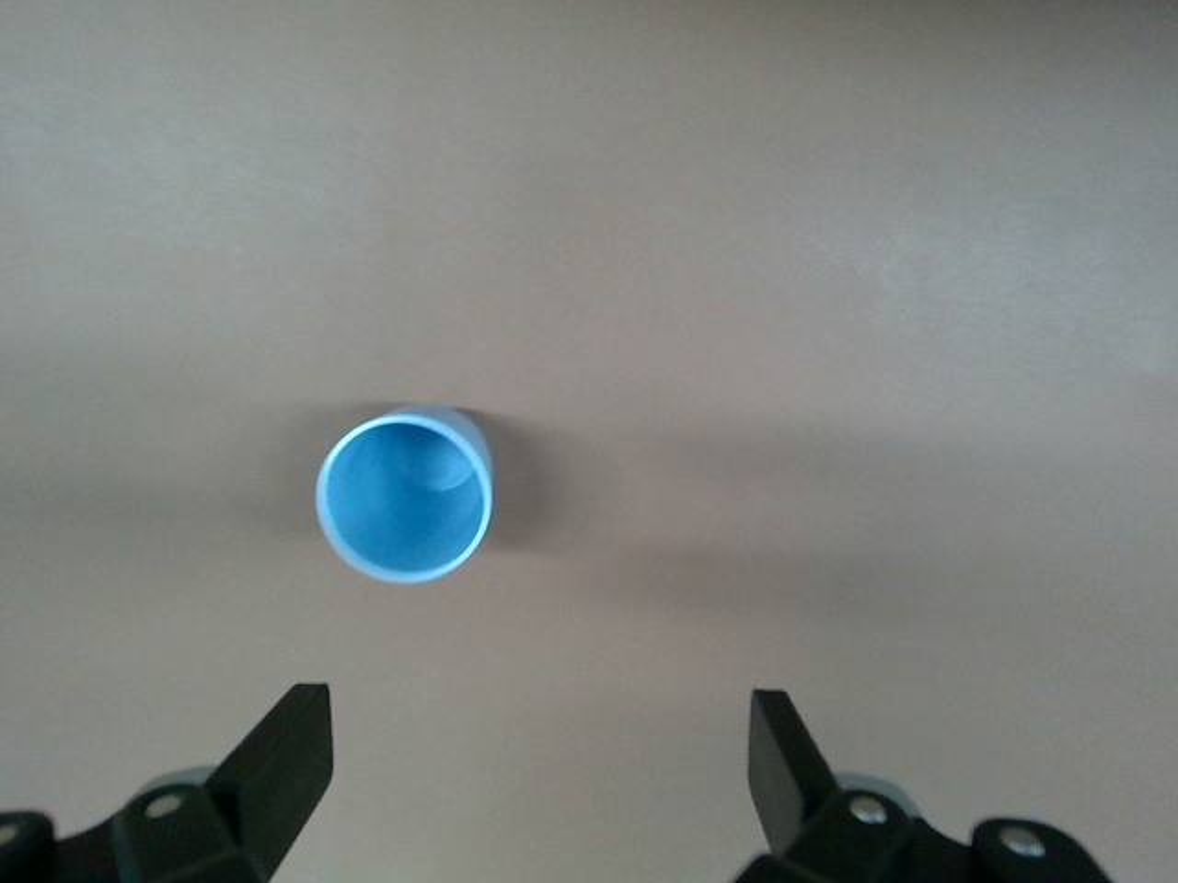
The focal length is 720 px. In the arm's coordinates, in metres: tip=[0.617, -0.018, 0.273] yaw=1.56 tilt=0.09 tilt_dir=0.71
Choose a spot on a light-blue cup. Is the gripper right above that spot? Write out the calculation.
Light-blue cup: at (402, 492)
Spot straight below the gripper: (544, 462)
Error right in the picture: about -0.084 m
Error up in the picture: about -0.014 m
Picture right, in the arm's axes = (cos(yaw), sin(yaw)) = (cos(1.56), sin(1.56)) = (0.011, 1.000)
Picture up, in the arm's axes = (-sin(yaw), cos(yaw)) = (-1.000, 0.011)
Move = error right * picture right + error up * picture up = -0.084 * (0.011, 1.000) + (-0.014) * (-1.000, 0.011) = (0.013, -0.084) m
New position = tip + move = (0.617, -0.018) + (0.013, -0.084) = (0.630, -0.102) m
Distance to move = sqrt(0.013^2 + (-0.084)^2) = 0.085 m
Lined up (within 0.02 m)? 0.085 >= 0.02, so no
